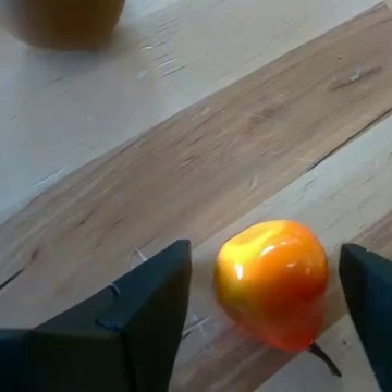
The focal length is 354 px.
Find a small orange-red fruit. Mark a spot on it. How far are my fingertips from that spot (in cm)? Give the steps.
Where the fingertips would meet: at (263, 260), depth ≈ 11.0 cm
Small orange-red fruit: at (274, 280), depth ≈ 9.0 cm
Ahead = object depth − fingertip depth = 9.0 − 11.0 = -2.0 cm
Right of the fingertips ≈ 0.1 cm
Down from the fingertips ≈ 0.2 cm
Total distance = √(ahead² + right² + down²) = √((-2.0)² + 0.1² + 0.2²) = 2.0 cm
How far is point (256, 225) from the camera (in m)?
0.11
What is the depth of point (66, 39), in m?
0.12
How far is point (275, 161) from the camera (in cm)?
12.4
